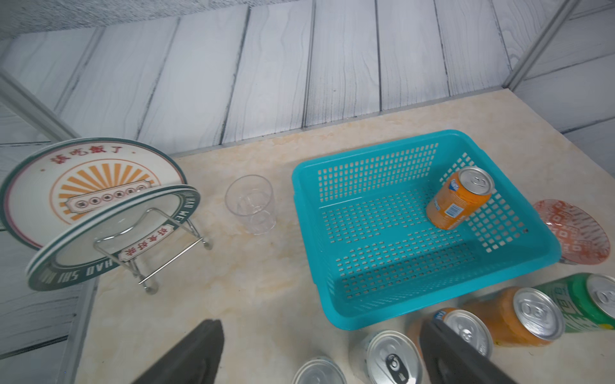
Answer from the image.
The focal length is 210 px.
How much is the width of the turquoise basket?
approx. 13.7in
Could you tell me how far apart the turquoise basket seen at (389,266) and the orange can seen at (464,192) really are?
approx. 6.5in
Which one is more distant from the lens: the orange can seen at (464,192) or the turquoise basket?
the turquoise basket
